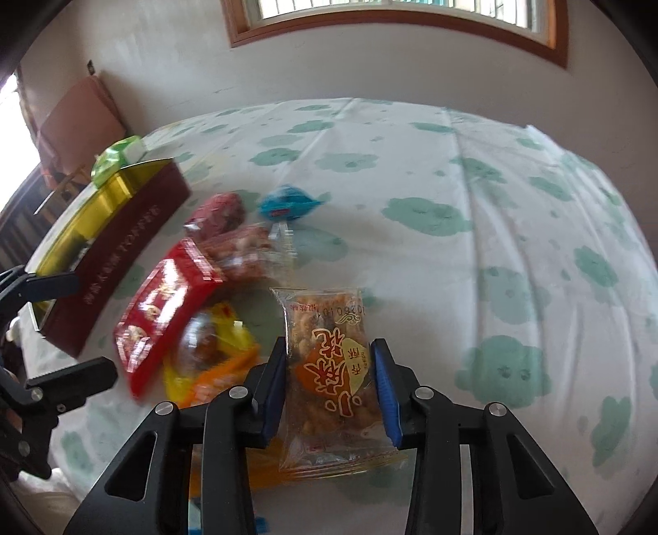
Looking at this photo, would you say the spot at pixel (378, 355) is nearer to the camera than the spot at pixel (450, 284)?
Yes

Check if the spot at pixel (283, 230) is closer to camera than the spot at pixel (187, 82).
Yes

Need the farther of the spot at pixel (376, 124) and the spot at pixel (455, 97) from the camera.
Of the spot at pixel (376, 124) and the spot at pixel (455, 97), the one farther from the camera is the spot at pixel (455, 97).

